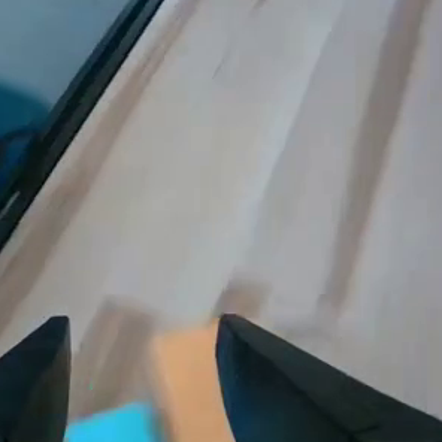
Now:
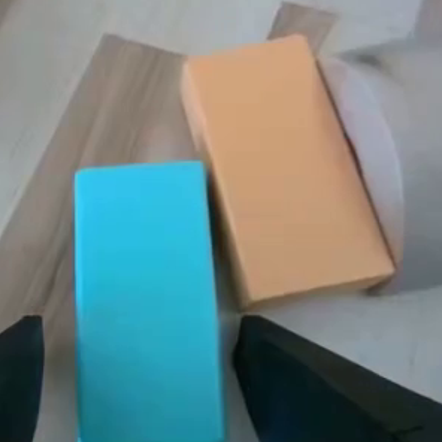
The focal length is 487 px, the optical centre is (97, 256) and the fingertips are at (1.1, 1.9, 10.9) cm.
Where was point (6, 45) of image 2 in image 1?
[37, 301]
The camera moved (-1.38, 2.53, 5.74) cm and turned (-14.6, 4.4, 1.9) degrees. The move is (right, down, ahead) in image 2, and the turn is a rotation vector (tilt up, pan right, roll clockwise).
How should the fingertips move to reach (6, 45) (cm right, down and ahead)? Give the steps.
Same point in image 1: (37, 301)
Lens distortion: small
Corrected for the turn = (37, 301) rotated by (14.6, -4.4, -1.9) degrees = (-3, 178)
Shift in y = 178 - 45 = 133 px
Pixels from centre = 178 - 256 = -78 px
Depth = (focal length * move down - pixels from centre * move ahead) / shift = (487 * 2.53 - (-78) * 5.74) / 133 = (1232.11 - (-447.72)) / 133 = 1679.83 / 133 = 12.6 cm
Right of the camera = (x - centre x) * depth / focal length = (6 - 97) * 12.6 / 487 = -2.4 cm
Down from the camera = (y - centre y) * depth / focal length = (45 - 256) * 12.6 / 487 = -5.5 cm
Offset = (right, down, depth) - fingertips = (-2.4, -5.5, 12.6) - (1.1, 1.9, 10.9) = (-3.5, -7.4, 1.7) cm
Between the fingers? no
